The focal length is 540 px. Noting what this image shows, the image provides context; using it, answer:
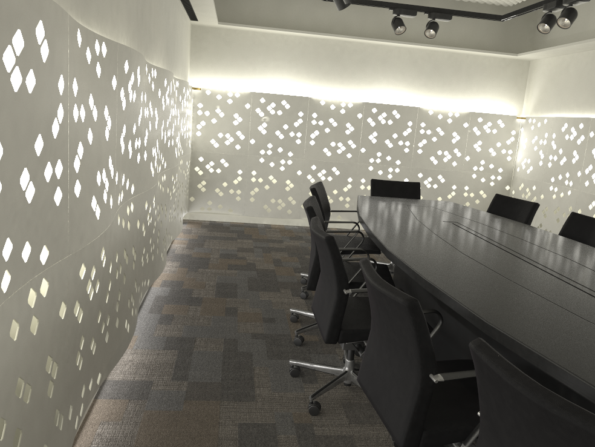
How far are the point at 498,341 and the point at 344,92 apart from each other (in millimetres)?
4594

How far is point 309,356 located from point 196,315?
79cm

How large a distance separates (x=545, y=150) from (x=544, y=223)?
2.42 ft

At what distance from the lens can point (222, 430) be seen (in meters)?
2.06

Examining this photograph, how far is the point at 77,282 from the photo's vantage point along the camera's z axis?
1608mm

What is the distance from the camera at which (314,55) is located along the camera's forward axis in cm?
566

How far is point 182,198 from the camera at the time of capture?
4918 mm

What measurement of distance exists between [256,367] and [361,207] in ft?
4.42

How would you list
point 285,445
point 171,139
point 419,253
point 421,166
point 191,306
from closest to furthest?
1. point 285,445
2. point 419,253
3. point 191,306
4. point 171,139
5. point 421,166

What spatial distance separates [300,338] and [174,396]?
2.63ft

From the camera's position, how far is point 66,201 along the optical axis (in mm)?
1479

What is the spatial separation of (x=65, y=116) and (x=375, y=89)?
4.77 metres

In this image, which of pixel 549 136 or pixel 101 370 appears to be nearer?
pixel 101 370

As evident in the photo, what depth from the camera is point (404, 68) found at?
19.0 feet

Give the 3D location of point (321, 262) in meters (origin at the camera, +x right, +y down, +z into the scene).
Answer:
(0.10, 0.16, 2.27)

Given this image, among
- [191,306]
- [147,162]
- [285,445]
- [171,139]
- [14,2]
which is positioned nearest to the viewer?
[14,2]

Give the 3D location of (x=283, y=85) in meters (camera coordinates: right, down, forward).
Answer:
(-0.14, -1.46, 5.68)

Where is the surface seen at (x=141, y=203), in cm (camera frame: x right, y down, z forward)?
(-78, -10, 270)

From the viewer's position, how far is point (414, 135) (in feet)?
19.0

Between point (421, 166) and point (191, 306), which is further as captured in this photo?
point (421, 166)

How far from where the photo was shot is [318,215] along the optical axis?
3.06 m

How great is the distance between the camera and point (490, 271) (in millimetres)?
2144

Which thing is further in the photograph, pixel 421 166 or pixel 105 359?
pixel 421 166
